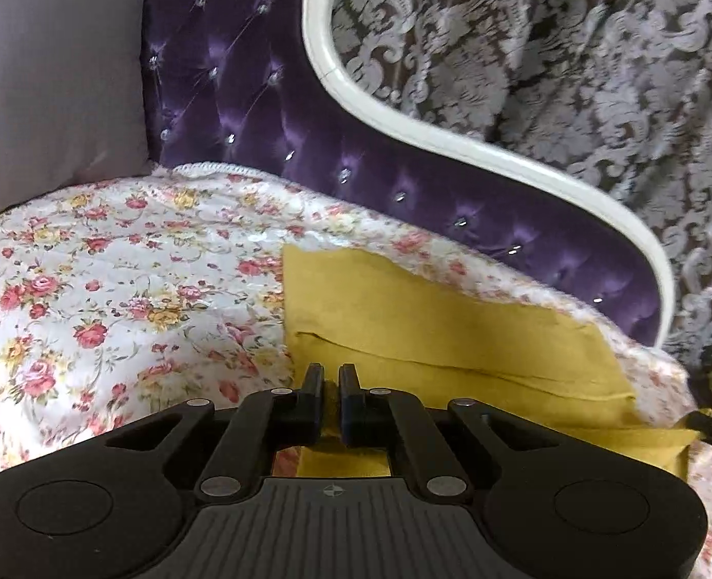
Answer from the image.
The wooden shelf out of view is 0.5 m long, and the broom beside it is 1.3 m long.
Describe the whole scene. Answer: A mustard-yellow piece of fabric lies on a bed covered with a floral sheet, with a black gripper in the foreground. Behind it are a tufted purple headboard with a white border and a patterned grey curtain. A plain grey padded object stands at the left.
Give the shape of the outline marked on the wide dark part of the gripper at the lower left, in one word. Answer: Oval
depth from camera for the patterned curtain near x=567, y=46
Round it. Answer: Estimated at 0.44 m.
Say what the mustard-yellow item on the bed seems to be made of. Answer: It seems to be made of fabric.
From where this photo was taken, how far away is the mustard-yellow garment near x=445, y=333? Round it. Answer: Close to 0.37 m.
I want to know how far the surface at x=622, y=411 is from the camera. Round it. Answer: Roughly 0.35 m from the viewpoint.
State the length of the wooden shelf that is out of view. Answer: The wooden shelf is 0.5 m long.
